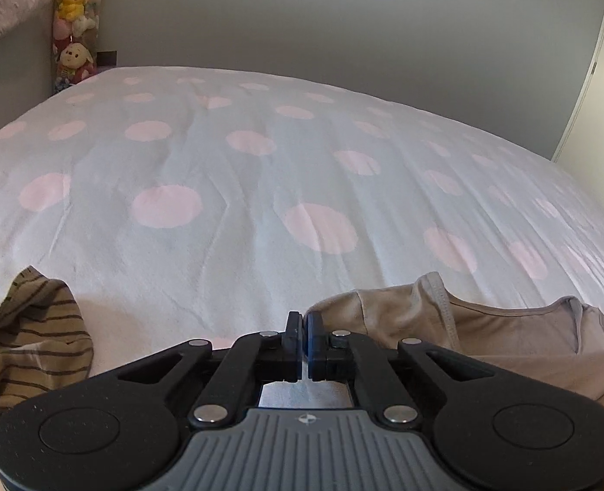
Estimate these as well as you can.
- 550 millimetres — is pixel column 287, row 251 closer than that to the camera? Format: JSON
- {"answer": true}
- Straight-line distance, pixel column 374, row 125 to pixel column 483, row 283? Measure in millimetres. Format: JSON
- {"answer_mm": 432}
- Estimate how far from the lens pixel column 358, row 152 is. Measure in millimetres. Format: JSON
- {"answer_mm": 478}
